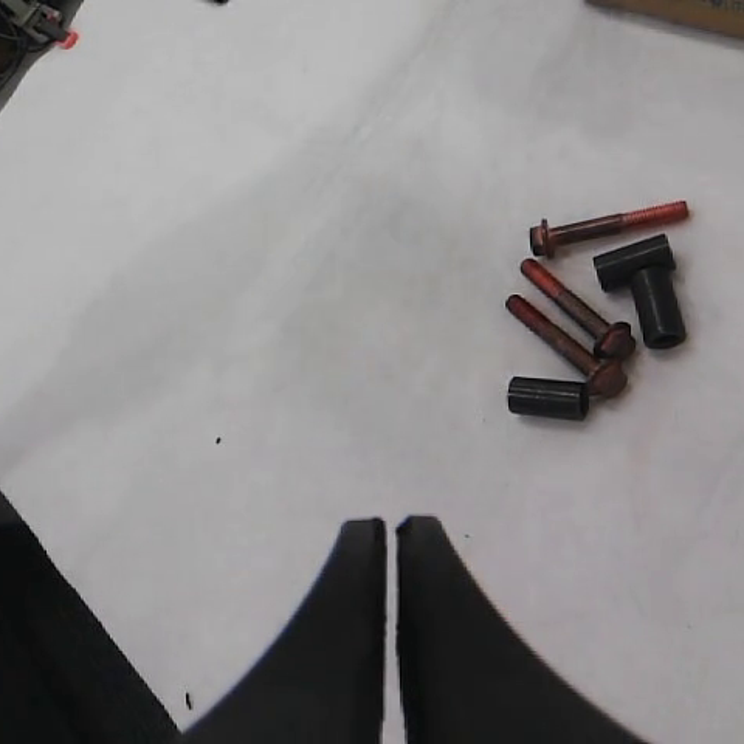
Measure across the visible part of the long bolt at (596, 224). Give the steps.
Physical size ≈ 7.0 cm
Edge pixels: (531, 243), (677, 201)
Apparent size = √((677 − 531)² + (243 − 201)²) = 152 px
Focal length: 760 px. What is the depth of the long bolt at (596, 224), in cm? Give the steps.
Depth = focal length × physical size ÷ apparent size = 760 × 7.0 ÷ 152 = 35.0 cm
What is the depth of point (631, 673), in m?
0.301
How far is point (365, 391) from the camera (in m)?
0.406
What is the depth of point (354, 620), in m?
0.087
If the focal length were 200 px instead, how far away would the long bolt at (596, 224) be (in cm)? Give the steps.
Depth = focal length × physical size ÷ apparent size = 200 × 7.0 ÷ 152 = 9.2 cm
